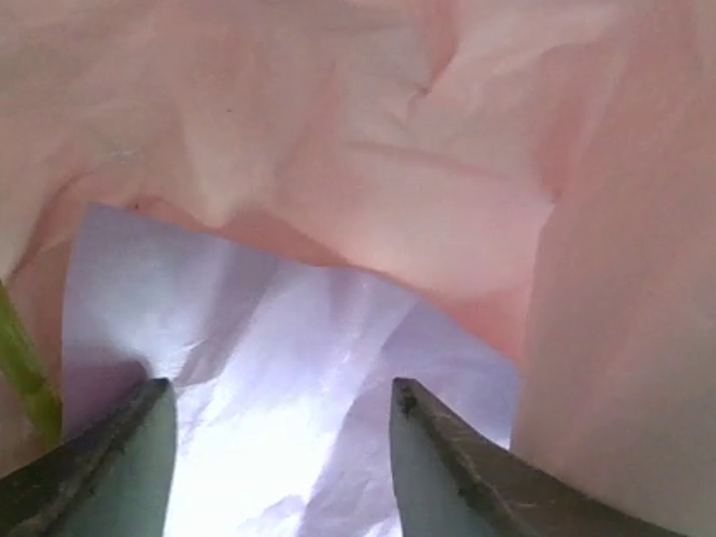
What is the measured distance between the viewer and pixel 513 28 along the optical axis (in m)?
0.153

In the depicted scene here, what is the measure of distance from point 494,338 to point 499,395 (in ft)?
0.046

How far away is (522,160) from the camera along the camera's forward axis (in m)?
0.161

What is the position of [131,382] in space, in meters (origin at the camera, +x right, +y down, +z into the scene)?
(-0.042, 0.021, 0.133)

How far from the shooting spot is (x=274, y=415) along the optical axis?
15.9 centimetres

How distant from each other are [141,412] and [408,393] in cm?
4.7

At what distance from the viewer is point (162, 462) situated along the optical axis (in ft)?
0.431

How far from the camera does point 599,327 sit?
14.0cm

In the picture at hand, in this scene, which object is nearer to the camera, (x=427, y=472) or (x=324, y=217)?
(x=427, y=472)

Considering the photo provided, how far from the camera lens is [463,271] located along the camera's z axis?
0.537ft

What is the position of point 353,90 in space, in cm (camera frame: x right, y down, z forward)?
(-0.1, -3.4, 14.3)

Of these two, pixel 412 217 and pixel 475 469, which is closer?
pixel 475 469

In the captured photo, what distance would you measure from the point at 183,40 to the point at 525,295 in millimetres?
92

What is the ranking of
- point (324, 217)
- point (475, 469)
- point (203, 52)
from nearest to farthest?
point (475, 469) → point (203, 52) → point (324, 217)

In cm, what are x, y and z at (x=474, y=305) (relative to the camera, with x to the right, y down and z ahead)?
(2.5, 0.8, 16.7)

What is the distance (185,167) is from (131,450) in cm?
5.0

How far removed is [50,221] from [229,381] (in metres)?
0.053

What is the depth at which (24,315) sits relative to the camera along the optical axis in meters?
0.112

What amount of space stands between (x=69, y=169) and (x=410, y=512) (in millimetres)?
78

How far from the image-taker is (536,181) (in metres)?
0.162

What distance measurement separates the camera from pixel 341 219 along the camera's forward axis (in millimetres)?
149

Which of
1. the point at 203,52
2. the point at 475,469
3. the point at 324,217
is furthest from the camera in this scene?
the point at 324,217
